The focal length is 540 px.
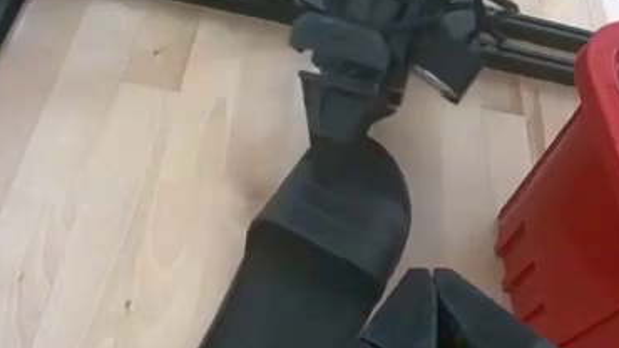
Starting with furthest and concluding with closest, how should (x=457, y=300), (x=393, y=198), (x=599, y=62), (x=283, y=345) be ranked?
1. (x=393, y=198)
2. (x=283, y=345)
3. (x=599, y=62)
4. (x=457, y=300)

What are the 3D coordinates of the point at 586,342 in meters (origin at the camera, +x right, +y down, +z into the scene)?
(0.168, 0.102, 0.305)

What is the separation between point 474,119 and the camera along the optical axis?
53.0 cm

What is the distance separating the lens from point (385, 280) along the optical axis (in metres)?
0.364

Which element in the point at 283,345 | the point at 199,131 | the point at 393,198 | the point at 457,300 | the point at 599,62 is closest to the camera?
the point at 457,300

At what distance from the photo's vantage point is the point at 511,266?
42.1 centimetres

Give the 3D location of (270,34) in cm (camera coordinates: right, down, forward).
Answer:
(-3.6, -13.5, 54.9)

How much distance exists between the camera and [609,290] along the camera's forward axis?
0.282 metres

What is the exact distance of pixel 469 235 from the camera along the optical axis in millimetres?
456

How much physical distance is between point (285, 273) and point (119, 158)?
0.555 ft

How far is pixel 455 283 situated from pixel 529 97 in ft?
1.703

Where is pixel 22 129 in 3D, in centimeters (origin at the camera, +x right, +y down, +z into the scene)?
(-21.8, -3.3, 45.3)

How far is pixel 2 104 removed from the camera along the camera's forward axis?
46.5 cm

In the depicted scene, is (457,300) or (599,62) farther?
(599,62)

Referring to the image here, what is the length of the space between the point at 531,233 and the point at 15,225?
0.370m

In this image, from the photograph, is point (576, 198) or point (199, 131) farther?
point (199, 131)

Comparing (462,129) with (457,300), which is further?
(462,129)

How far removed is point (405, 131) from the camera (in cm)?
50.8

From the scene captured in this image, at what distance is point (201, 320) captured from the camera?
386 mm

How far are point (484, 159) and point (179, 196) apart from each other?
27.6cm

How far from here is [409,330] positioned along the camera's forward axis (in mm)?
75

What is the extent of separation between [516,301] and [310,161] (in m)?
0.197

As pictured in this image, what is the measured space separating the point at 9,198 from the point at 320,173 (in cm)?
22.4
